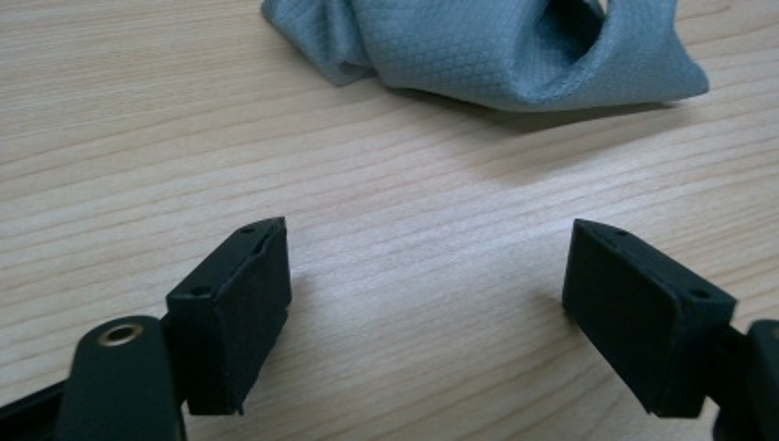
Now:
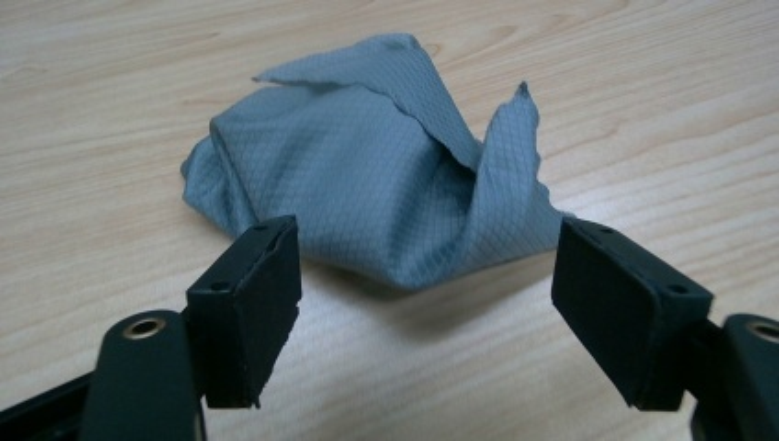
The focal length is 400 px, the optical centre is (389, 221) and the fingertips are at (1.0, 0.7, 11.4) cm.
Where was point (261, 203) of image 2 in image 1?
[368, 13]
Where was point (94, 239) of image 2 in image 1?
[172, 66]
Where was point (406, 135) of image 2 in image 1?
out of view
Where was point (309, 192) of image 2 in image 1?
[423, 3]
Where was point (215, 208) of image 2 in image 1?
[309, 30]
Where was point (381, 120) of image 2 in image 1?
out of view
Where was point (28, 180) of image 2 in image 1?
[99, 9]
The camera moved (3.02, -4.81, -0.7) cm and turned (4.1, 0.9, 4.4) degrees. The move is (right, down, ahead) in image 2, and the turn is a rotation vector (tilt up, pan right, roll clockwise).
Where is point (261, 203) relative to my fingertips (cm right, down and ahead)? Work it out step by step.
Match in image 1: (368, 13)
Lens distortion: small
Without the rotation = (368, 13) rotated by (-4.1, -0.9, -4.4) degrees = (348, 50)
Disparity in y = 50 - 203 = -153 px
Pixels from centre = 50 - 221 = -171 px
Depth = (focal length * move down - pixels from centre * move ahead) / disparity = (400 * (-4.81) - (-171) * (-0.7)) / (-153) = (-1924 - 119.7) / (-153) = -2043.7 / (-153) = 13.4 cm
Right of the camera = (x - centre x) * depth / focal length = (261 - 389) * 13.4 / 400 = -4.3 cm
Down from the camera = (y - centre y) * depth / focal length = (203 - 221) * 13.4 / 400 = -0.6 cm
Offset = (right, down, depth) - fingertips = (-4.3, -0.6, 13.4) - (1.0, 0.7, 11.4) = (-5.3, -1.3, 2.0) cm
Between the fingers? no
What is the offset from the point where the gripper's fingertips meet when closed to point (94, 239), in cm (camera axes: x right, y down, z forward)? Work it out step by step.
Match in image 1: (172, 66)
Lens distortion: small
Without the rotation = (172, 66) rotated by (-4.1, -0.9, -4.4) degrees = (159, 114)
Disparity in y = 114 - 239 = -125 px
Pixels from centre = 114 - 221 = -107 px
Depth = (focal length * move down - pixels from centre * move ahead) / disparity = (400 * (-4.81) - (-107) * (-0.7)) / (-125) = (-1924 - 74.9) / (-125) = -1998.9 / (-125) = 16.0 cm
Right of the camera: about -12.0 cm
Down from the camera: about 0.8 cm
Offset = (right, down, depth) - fingertips = (-12.0, 0.8, 16.0) - (1.0, 0.7, 11.4) = (-13.0, 0.1, 4.6) cm
Between the fingers? no
